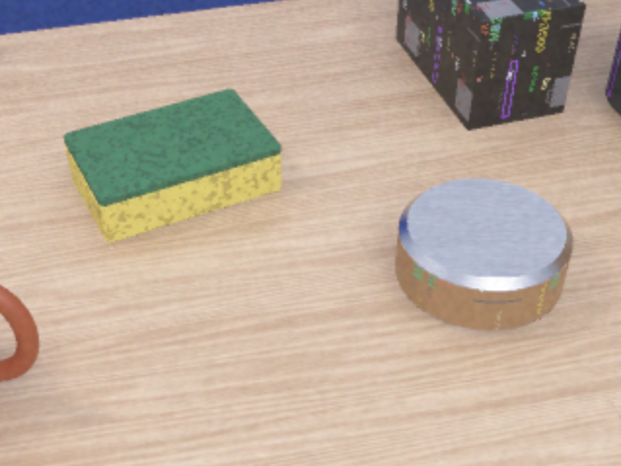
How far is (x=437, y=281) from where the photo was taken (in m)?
0.462

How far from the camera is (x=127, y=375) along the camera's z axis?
17.77 inches

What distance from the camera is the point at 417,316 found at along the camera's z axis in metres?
0.483

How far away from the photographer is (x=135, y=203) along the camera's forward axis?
514mm

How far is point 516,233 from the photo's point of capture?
479 mm
